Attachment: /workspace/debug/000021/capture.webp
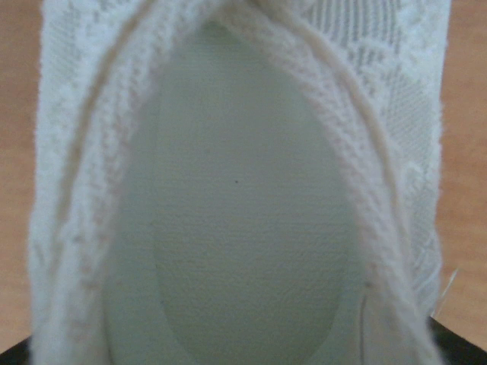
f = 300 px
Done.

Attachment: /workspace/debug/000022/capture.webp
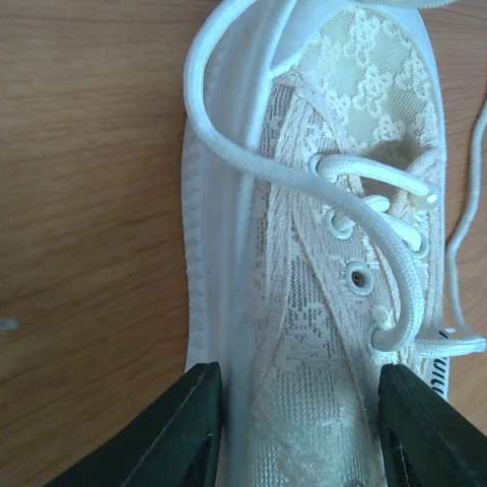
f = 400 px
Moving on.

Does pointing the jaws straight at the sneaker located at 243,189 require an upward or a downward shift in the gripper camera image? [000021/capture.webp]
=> In the camera picture, the jaws need to travel toward the sneaker located at 243,189 by going up.
